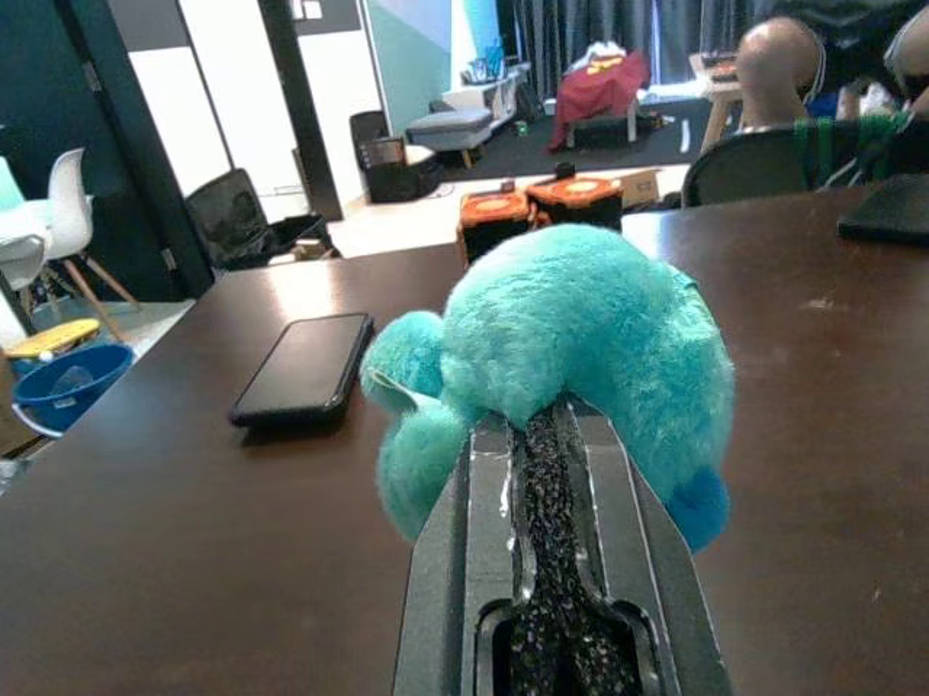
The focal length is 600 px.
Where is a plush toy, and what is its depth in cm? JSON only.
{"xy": [559, 341], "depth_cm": 10.9}
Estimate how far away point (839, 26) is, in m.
1.160
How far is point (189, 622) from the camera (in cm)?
27.0
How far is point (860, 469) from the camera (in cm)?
28.4
